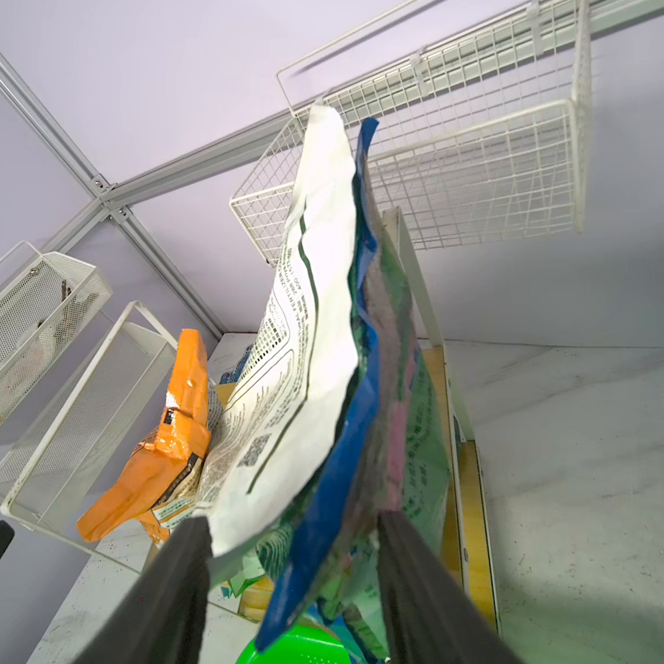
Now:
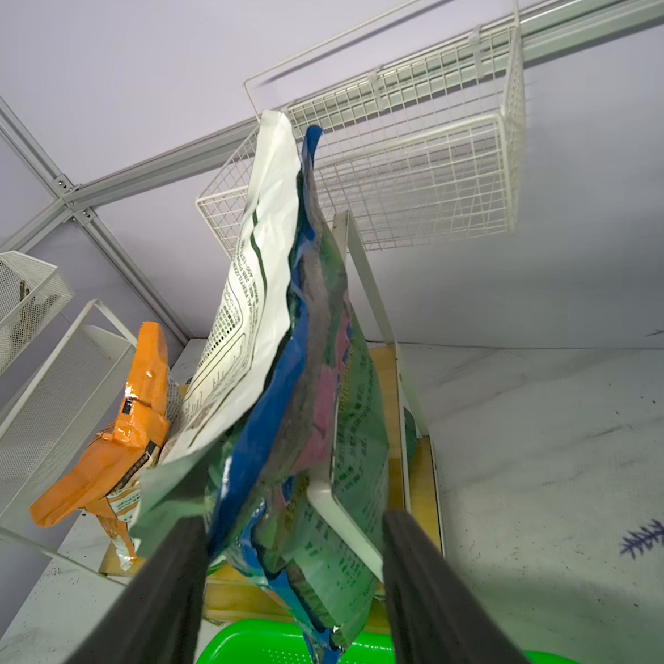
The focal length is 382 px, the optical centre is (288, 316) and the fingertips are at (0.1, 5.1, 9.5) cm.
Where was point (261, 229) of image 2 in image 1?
[311, 238]
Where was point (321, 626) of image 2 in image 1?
[372, 657]
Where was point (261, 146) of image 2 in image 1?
[308, 145]
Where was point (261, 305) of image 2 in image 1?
[313, 322]
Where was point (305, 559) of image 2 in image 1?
[364, 600]
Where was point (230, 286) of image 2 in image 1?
[275, 298]
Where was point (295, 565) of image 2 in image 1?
[353, 606]
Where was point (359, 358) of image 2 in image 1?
[418, 375]
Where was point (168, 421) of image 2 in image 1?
[209, 431]
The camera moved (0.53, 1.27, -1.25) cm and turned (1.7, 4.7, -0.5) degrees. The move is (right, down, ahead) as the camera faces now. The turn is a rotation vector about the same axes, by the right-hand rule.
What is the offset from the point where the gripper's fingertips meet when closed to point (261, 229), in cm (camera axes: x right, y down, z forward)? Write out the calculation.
Match in image 1: (311, 238)
Lens distortion: small, but non-square pixels can throw off triangulation
Estimated depth ≈ 16.2 cm
Right of the camera ≈ -1.1 cm
Down from the camera ≈ -3.4 cm
From the fingertips = (right, down, depth) - fingertips = (-1.1, -3.4, 16.2) - (0.1, 5.1, 9.5) = (-1.2, -8.5, 6.7) cm
Between the fingers? no
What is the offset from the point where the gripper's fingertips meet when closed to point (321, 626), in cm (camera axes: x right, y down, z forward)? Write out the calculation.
Match in image 1: (372, 657)
Lens distortion: small
Corrected for the turn = (372, 657) rotated by (-1.7, -4.7, 0.5) degrees = (338, 673)
Parallax in y = 673 - 626 = 47 px
Pixels from centre = 673 - 316 = 357 px
Depth = (focal length · move down - pixels from centre · move ahead) / parallax = (382 · 1.27 - 357 · (-1.25)) / 47 = (485.14 - (-446.25)) / 47 = 931.39 / 47 = 19.8 cm
Right of the camera ≈ 1.7 cm
Down from the camera ≈ 15.0 cm
From the fingertips = (right, down, depth) - fingertips = (1.7, 15.0, 19.8) - (0.1, 5.1, 9.5) = (1.6, 9.9, 10.3) cm
Between the fingers? no
